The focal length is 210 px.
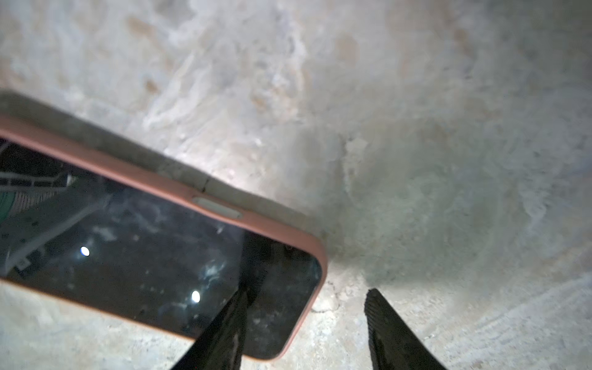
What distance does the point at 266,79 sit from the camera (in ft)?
0.243

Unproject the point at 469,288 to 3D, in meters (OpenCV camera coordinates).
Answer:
(0.080, 0.048, 0.101)

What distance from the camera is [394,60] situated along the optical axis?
71 mm

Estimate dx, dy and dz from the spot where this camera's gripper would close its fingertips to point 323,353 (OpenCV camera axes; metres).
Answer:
(0.012, 0.043, 0.026)

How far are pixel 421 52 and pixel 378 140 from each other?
0.029m

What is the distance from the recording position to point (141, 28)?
0.231 feet

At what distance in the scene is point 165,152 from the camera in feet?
0.278

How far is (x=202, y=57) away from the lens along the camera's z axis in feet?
0.238

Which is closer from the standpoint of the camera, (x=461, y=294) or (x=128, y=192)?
(x=128, y=192)

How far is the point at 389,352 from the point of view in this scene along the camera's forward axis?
68mm

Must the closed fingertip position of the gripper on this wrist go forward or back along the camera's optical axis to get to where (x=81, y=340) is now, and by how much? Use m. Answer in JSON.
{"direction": "forward", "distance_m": 0.030}

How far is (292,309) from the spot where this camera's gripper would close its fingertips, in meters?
0.007

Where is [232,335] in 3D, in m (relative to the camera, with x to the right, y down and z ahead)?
(-0.027, 0.054, 0.079)

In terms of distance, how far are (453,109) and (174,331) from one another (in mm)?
157

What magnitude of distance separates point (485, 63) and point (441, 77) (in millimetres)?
14

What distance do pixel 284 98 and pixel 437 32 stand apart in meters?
0.054

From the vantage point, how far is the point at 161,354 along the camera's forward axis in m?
0.126

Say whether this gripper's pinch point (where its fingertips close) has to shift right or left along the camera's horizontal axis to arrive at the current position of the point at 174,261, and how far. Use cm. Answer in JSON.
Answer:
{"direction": "left", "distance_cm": 5.5}

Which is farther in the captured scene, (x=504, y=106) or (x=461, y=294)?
(x=461, y=294)

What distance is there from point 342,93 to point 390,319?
7.7 cm

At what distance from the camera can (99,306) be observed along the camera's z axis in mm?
102

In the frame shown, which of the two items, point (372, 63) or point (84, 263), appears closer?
point (372, 63)

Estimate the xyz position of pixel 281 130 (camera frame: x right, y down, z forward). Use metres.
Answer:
(-0.009, -0.019, 0.080)

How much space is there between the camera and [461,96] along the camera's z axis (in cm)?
7.4

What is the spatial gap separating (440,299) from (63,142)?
177mm
